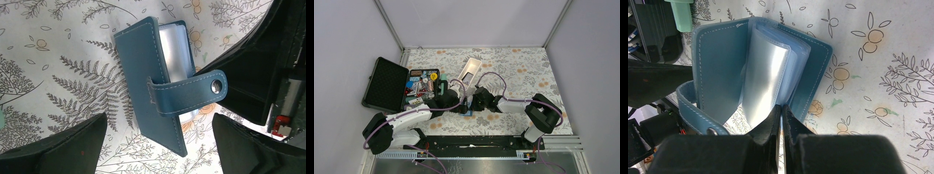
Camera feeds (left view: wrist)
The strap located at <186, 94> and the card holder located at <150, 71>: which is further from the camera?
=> card holder
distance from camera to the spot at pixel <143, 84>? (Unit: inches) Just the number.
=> 6.1
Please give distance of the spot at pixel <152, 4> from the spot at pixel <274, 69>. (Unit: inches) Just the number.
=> 5.3
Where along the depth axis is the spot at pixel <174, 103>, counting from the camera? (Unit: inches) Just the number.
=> 4.6
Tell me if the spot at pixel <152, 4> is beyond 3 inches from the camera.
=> yes
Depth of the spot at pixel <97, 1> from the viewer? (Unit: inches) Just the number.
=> 7.2
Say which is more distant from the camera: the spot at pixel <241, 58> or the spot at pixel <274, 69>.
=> spot at pixel <241, 58>
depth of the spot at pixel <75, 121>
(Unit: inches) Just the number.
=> 7.5
